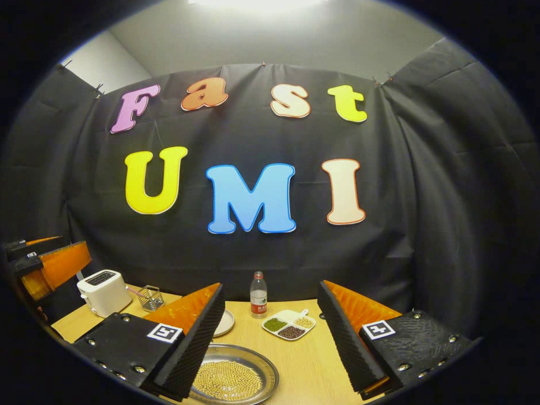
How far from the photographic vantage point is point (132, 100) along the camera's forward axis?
26.82 inches

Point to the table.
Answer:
(310, 361)

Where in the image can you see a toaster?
(102, 293)

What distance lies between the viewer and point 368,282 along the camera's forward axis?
2.268ft

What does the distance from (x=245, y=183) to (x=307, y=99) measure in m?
0.551

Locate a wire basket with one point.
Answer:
(149,297)

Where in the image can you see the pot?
[232, 375]

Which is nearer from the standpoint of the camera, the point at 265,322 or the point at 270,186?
the point at 265,322

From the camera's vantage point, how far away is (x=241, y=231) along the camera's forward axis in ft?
2.331

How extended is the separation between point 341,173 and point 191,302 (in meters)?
0.748

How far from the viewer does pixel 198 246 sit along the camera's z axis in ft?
2.304

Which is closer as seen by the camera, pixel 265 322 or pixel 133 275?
pixel 265 322

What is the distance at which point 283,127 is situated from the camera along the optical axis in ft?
2.415

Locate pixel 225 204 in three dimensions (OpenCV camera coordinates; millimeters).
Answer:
(-174, 8, 712)

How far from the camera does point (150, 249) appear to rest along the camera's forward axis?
0.676m

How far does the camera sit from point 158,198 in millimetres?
686

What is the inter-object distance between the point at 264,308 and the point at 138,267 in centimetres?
60.8

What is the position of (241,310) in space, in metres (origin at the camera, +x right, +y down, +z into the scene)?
(-0.111, 0.481, 0.610)

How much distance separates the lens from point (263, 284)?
579mm

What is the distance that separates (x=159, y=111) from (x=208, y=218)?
67.1 cm
